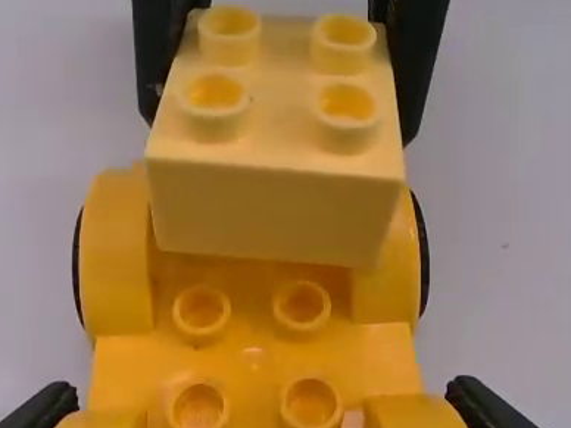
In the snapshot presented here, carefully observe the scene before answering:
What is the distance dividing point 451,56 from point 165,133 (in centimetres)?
13.7

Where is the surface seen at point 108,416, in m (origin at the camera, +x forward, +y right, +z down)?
(0.078, -0.024, 0.028)

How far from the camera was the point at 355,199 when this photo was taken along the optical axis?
0.075 metres

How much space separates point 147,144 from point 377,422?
48 millimetres

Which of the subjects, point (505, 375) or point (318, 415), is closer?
point (318, 415)

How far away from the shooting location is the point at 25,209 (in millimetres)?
138

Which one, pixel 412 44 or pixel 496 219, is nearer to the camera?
pixel 412 44

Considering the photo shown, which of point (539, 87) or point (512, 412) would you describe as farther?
point (539, 87)

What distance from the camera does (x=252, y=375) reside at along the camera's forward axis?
0.090 meters

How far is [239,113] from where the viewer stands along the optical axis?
73 mm

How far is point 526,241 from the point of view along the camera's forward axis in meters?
0.136

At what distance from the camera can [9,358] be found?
11.2 cm

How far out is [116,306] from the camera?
9.2 cm

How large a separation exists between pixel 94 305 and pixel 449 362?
6.8 cm

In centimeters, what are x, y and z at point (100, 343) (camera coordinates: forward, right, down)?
(9.2, -3.0, 2.1)

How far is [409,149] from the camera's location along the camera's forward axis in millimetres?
156

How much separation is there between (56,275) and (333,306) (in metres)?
0.065

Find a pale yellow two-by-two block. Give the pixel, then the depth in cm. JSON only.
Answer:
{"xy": [275, 191], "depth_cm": 7.5}
